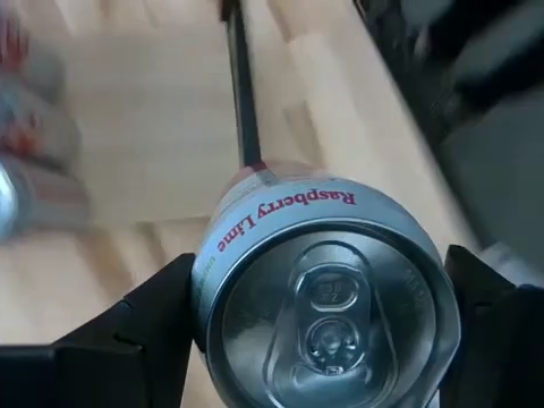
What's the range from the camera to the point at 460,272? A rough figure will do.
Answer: Approximately 3 inches
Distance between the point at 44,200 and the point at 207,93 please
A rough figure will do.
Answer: Approximately 8 inches
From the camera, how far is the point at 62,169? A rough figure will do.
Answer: Approximately 13 inches
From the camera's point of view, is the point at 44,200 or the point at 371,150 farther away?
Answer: The point at 371,150
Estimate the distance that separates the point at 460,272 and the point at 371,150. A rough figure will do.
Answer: Approximately 15 inches
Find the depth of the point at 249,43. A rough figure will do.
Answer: Approximately 17 inches
